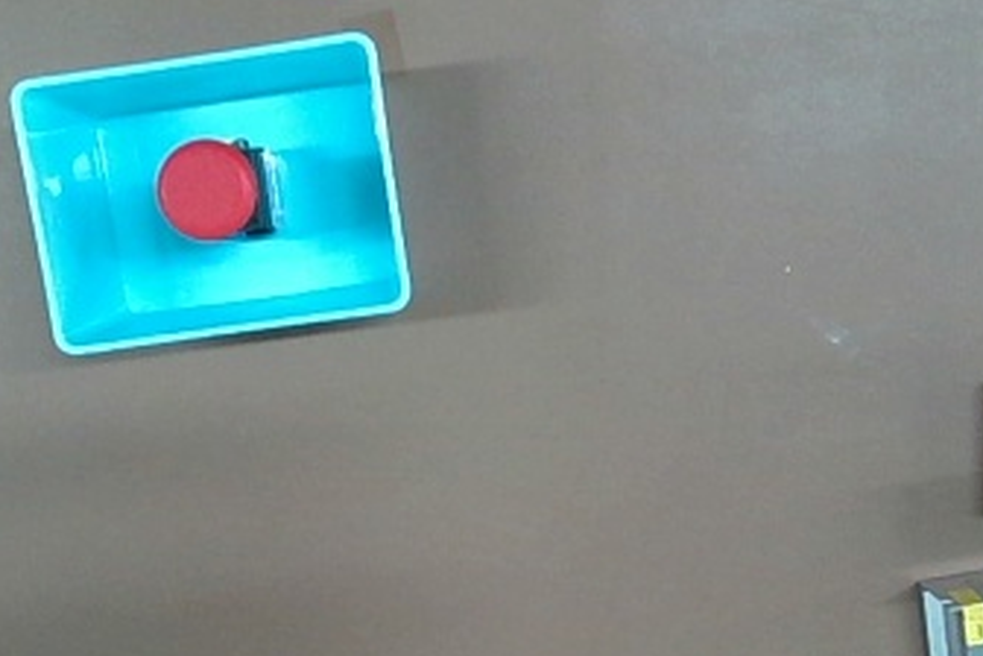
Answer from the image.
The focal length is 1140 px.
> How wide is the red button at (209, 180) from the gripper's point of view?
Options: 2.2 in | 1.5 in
1.5 in
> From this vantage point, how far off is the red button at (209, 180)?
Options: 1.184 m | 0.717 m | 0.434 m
0.434 m
